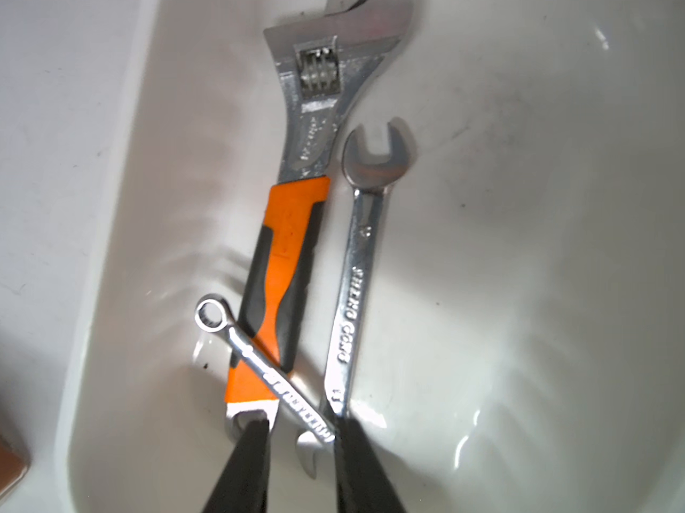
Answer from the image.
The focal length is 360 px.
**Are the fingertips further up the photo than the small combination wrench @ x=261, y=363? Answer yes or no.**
no

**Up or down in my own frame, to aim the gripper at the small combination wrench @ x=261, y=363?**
down

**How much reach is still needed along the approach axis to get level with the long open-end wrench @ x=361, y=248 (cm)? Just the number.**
6.9

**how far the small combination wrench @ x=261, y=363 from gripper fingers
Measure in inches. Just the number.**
2.2

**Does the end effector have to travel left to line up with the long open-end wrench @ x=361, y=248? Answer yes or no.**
no

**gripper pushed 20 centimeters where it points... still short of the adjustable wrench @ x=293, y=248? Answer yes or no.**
no

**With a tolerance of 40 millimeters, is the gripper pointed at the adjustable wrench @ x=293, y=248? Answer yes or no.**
yes

